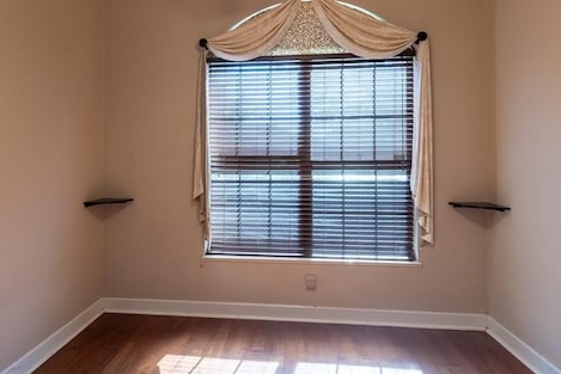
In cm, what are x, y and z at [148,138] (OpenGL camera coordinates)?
(-110, 41, -286)

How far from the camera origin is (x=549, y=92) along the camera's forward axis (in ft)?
7.14

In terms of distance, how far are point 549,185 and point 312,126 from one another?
152 cm

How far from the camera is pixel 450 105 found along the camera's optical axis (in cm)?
281

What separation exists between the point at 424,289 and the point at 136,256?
230 cm

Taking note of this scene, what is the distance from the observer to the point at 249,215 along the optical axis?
299 centimetres

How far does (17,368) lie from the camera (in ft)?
6.62

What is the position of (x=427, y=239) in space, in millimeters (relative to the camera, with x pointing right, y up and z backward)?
(1093, -385, -2869)

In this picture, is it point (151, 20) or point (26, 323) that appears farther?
point (151, 20)

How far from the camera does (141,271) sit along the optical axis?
2.96m

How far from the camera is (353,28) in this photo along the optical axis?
270 centimetres

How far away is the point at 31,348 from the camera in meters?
2.14

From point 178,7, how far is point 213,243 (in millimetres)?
1968

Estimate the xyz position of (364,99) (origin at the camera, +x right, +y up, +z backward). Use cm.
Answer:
(65, 70, -286)

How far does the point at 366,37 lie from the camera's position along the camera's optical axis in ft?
8.86

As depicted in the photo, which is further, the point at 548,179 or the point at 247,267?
the point at 247,267

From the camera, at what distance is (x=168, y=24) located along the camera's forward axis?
277cm

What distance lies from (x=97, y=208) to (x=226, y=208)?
3.48ft

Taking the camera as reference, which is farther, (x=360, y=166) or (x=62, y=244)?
(x=360, y=166)

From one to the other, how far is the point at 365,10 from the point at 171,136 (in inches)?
72.1

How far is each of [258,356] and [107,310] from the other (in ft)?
4.71
